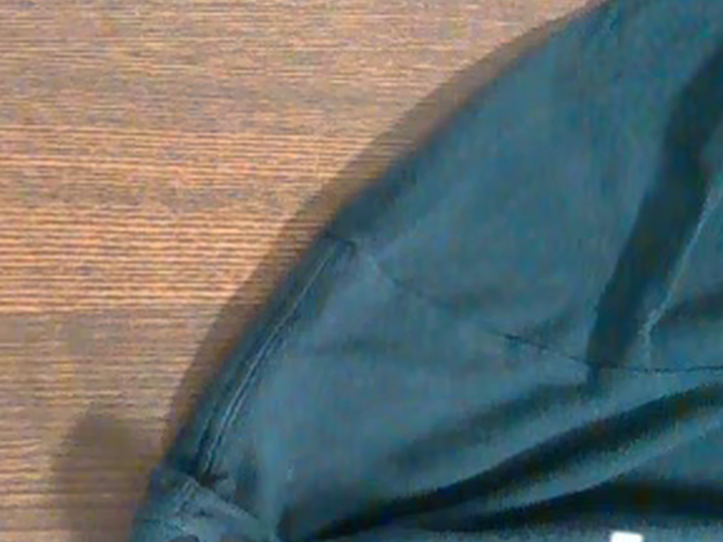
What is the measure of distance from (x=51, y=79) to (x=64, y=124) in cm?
1.7

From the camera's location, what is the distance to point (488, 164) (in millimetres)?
311

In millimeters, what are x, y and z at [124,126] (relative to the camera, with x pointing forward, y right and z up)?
(274, -82, 50)

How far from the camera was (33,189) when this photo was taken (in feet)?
0.854

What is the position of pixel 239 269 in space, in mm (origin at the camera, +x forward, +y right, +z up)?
(280, -43, 0)

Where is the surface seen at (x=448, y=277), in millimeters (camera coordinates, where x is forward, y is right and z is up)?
(301, 29, -2)

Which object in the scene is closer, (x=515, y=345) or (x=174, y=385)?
(x=174, y=385)

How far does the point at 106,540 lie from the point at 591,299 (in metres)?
0.194

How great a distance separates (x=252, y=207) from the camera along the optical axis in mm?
285

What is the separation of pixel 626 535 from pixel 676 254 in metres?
0.106

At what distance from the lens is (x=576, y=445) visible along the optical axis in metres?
0.308

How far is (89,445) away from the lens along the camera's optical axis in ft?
0.831

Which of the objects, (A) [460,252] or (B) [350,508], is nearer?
(B) [350,508]

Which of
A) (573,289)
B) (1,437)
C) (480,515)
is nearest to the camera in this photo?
(1,437)

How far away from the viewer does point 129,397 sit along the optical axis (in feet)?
0.855

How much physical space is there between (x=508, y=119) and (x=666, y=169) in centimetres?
6.8

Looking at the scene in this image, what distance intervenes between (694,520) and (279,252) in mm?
177

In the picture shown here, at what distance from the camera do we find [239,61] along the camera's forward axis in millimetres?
292

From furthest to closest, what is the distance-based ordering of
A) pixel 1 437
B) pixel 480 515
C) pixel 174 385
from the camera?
pixel 480 515, pixel 174 385, pixel 1 437

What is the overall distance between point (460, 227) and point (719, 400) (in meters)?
0.118

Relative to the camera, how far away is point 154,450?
261 mm

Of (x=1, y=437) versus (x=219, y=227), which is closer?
(x=1, y=437)

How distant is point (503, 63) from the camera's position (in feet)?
1.077
